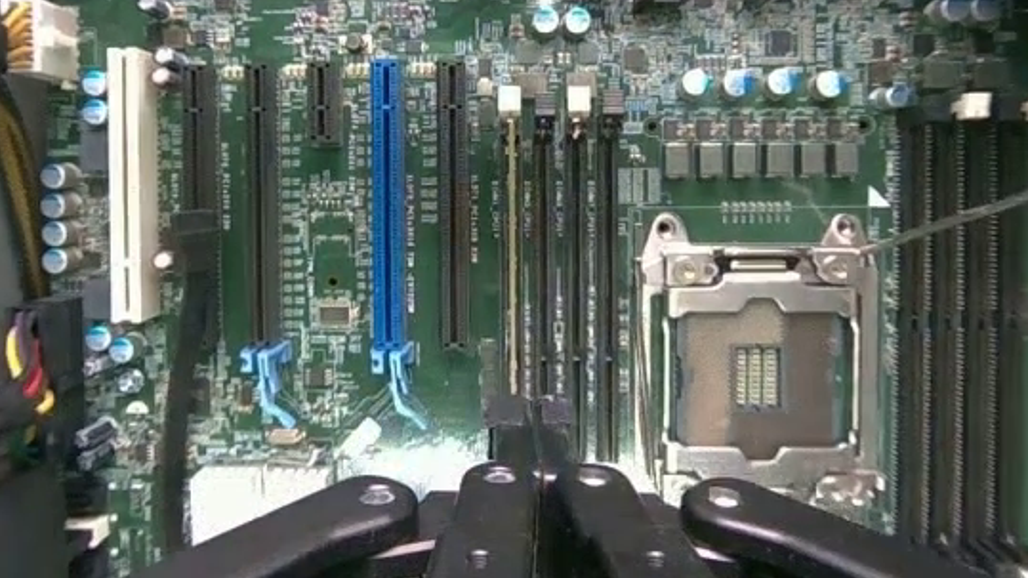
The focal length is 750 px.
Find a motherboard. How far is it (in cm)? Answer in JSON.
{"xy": [445, 174], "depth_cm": 23.6}
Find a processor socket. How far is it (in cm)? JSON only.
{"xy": [767, 327], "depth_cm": 23.6}
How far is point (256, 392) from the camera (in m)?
0.248
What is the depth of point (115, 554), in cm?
25.1
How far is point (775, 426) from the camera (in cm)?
23.7
